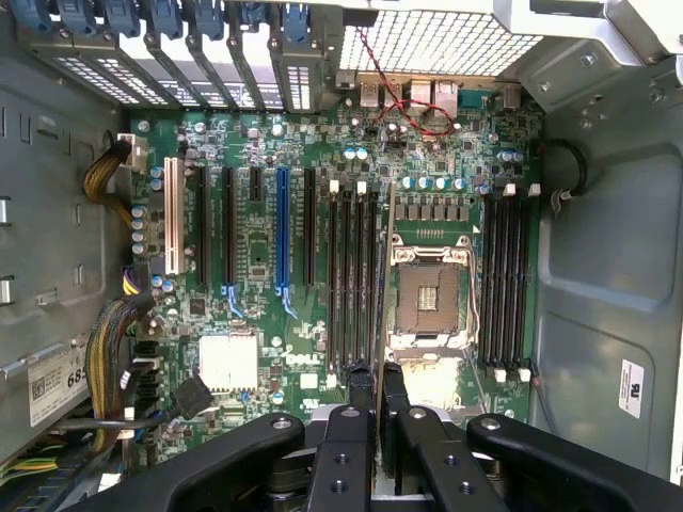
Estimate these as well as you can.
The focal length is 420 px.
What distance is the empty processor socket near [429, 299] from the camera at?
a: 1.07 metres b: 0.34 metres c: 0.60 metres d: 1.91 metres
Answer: b
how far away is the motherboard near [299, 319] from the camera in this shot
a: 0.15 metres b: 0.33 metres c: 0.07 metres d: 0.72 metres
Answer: b
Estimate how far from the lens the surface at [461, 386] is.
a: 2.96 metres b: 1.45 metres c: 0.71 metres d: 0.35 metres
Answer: d
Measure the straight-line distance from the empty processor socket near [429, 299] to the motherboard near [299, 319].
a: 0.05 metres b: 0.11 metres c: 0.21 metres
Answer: b
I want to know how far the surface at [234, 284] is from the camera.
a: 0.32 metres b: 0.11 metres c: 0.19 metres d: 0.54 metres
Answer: a
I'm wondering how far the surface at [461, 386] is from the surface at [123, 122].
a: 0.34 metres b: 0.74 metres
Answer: a
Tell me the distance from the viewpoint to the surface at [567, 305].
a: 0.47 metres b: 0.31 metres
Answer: b
